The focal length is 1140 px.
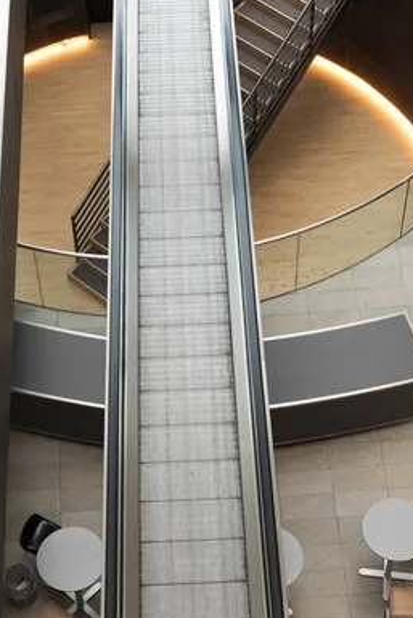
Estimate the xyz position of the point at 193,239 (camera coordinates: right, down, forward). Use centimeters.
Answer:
(-12, -65, 1072)

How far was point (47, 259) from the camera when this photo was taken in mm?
12485

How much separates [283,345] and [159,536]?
371 centimetres

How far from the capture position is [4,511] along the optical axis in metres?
9.72

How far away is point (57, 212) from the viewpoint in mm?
20194

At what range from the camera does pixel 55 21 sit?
2246cm

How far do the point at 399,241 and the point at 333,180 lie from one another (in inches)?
269

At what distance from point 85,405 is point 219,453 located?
109 inches

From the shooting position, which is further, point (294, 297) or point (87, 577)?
point (294, 297)

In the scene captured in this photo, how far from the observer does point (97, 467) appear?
12.2 m

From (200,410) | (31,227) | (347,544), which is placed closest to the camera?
(200,410)

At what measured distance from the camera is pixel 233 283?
33.5ft

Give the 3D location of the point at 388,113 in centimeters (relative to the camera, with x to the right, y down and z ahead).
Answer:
(346, -373, 2160)

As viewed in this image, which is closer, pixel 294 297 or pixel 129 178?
pixel 129 178

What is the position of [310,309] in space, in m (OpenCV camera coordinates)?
(1.21, 0.00, 13.14)

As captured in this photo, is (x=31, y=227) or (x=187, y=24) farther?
(x=31, y=227)

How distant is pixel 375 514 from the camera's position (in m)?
11.0

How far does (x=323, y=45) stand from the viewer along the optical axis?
2203cm

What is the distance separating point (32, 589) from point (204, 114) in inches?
199

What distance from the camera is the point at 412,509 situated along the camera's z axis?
1108 cm

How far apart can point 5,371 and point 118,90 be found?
3309 millimetres

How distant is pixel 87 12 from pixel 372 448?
13.5 m

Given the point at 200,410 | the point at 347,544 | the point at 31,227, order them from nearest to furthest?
the point at 200,410 < the point at 347,544 < the point at 31,227
